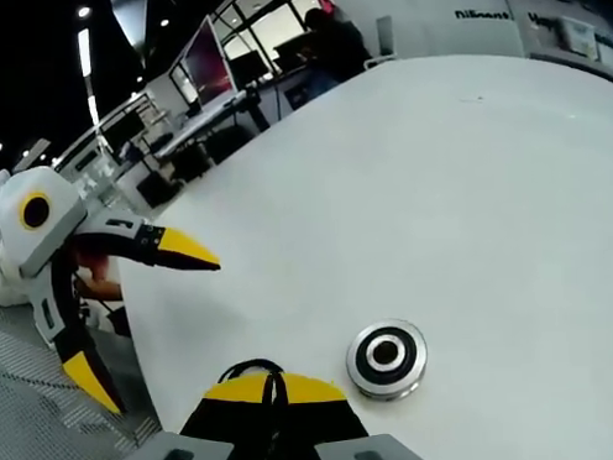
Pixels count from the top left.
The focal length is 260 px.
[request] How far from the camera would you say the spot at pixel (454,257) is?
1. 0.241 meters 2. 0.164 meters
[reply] 2
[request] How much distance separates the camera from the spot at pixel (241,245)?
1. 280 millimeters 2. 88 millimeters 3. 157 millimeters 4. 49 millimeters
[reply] 1
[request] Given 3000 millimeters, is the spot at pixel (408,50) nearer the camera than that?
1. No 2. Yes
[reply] 2
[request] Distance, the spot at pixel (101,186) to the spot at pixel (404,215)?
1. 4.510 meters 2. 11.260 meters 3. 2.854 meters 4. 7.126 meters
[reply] 1
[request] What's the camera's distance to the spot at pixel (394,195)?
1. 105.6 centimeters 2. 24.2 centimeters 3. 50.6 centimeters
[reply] 2
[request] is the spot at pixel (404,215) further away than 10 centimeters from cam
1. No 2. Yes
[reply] 2
